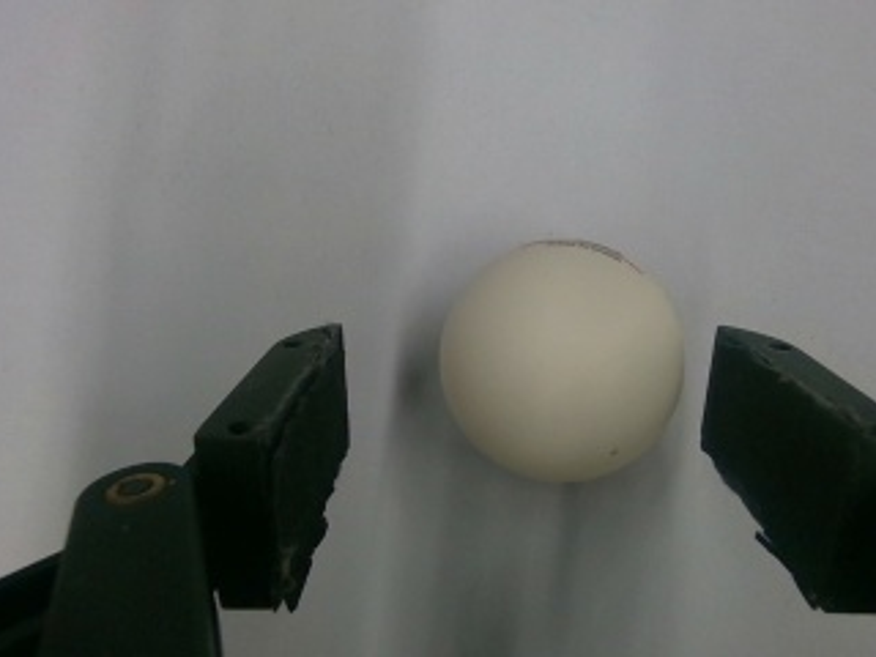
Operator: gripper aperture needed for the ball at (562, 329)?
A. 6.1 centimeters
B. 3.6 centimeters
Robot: B
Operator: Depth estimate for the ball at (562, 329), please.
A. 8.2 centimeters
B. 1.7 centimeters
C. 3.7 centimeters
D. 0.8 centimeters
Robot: A
